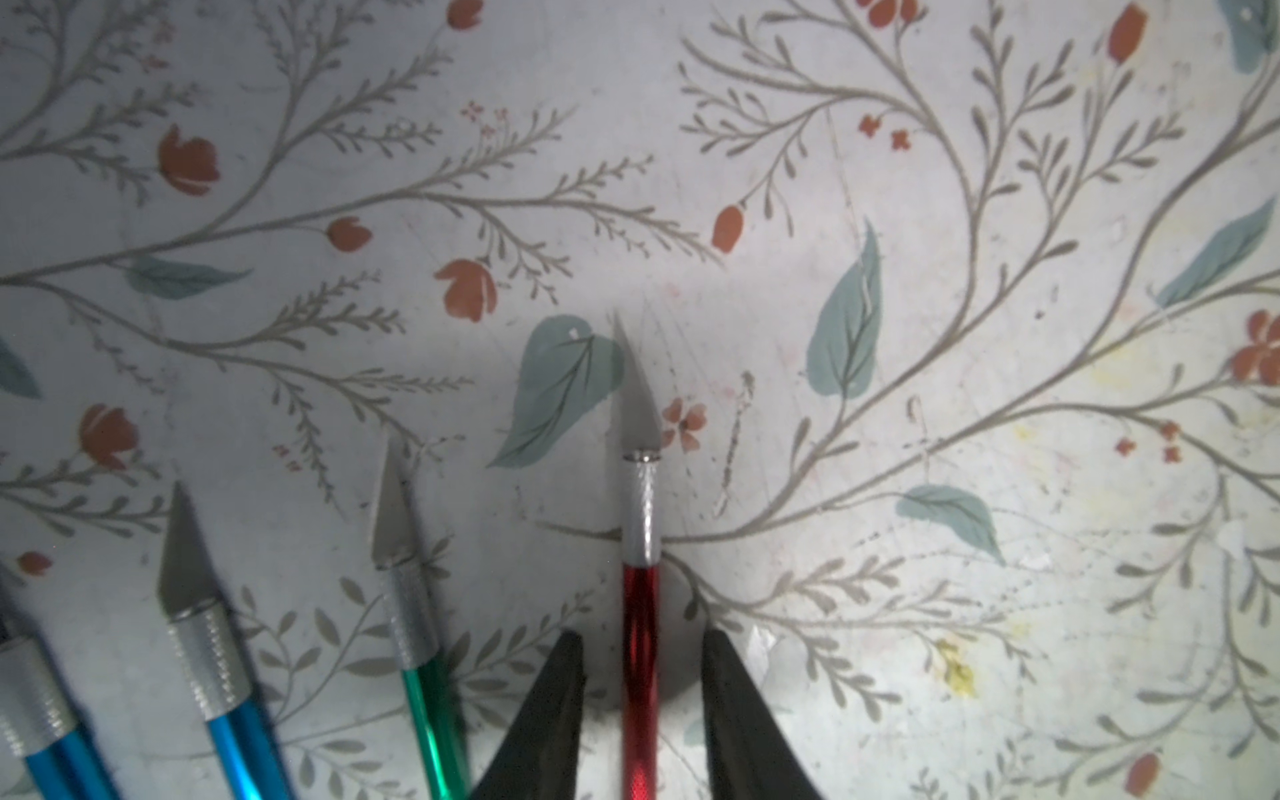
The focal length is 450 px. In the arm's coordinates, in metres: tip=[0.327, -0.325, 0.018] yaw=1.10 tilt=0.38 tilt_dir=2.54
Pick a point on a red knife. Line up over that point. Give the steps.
Red knife: at (639, 685)
Going straight down, the gripper lands at: (639, 652)
Error right in the image ≈ 0.000 m
Error up in the image ≈ -0.006 m
Image right, in the arm's axes = (cos(yaw), sin(yaw)) = (cos(1.10), sin(1.10)) = (0.454, 0.891)
Image up, in the arm's axes = (-sin(yaw), cos(yaw)) = (-0.891, 0.454)
Move = error right × image right + error up × image up = 0.000 × (0.454, 0.891) + (-0.006) × (-0.891, 0.454) = (0.005, -0.003) m
Target = tip + move = (0.327, -0.325) + (0.005, -0.003) = (0.332, -0.328) m
Distance to move = √(0.005² + (-0.003)²) = 0.006 m
Lined up already (within 0.02 m)? 0.006 < 0.02, so yes
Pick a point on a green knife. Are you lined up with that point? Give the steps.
Green knife: at (429, 701)
Going straight down, the gripper lands at: (639, 652)
Error right in the image ≈ -0.043 m
Error up in the image ≈ -0.006 m
Image right, in the arm's axes = (cos(yaw), sin(yaw)) = (cos(1.10), sin(1.10)) = (0.454, 0.891)
Image up, in the arm's axes = (-sin(yaw), cos(yaw)) = (-0.891, 0.454)
Move = error right × image right + error up × image up = -0.043 × (0.454, 0.891) + (-0.006) × (-0.891, 0.454) = (-0.014, -0.041) m
Target = tip + move = (0.327, -0.325) + (-0.014, -0.041) = (0.313, -0.366) m
Distance to move = √((-0.014)² + (-0.041)²) = 0.043 m
Lined up (within 0.02 m)? 0.043 ≥ 0.02, so no
